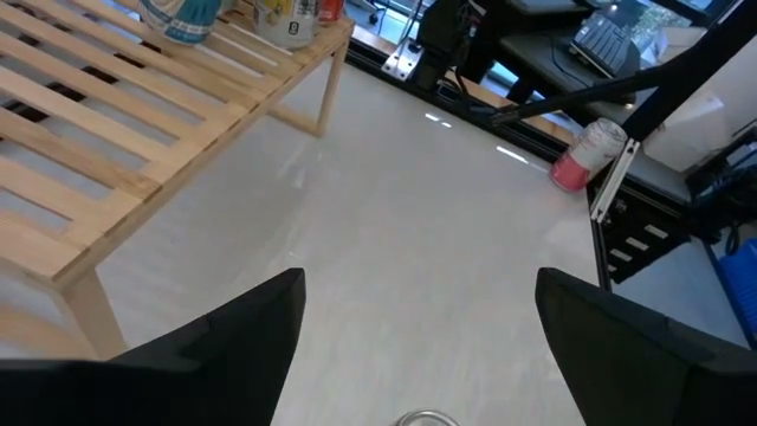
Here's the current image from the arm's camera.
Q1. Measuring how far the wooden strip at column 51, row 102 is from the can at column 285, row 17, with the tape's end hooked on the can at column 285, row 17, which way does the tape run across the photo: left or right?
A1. Left

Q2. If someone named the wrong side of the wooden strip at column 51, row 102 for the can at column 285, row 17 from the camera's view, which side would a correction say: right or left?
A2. Right

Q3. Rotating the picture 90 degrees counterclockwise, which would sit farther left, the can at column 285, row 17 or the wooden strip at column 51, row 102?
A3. The can

